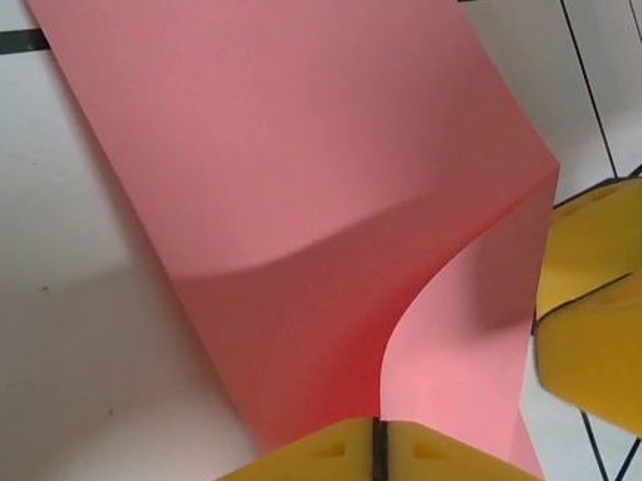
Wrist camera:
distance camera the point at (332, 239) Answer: It's roughly 14.6 cm from the lens.
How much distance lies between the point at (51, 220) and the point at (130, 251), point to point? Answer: Estimated: 1.5 cm.
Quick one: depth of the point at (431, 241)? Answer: The point at (431, 241) sits about 17.1 cm away.
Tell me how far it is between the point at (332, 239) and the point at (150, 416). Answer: My estimate is 5.8 cm.
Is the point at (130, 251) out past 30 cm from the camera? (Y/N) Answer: N
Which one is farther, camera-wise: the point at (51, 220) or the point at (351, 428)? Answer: I'd go with the point at (51, 220).
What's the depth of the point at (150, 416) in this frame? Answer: Roughly 11.3 cm from the viewpoint.
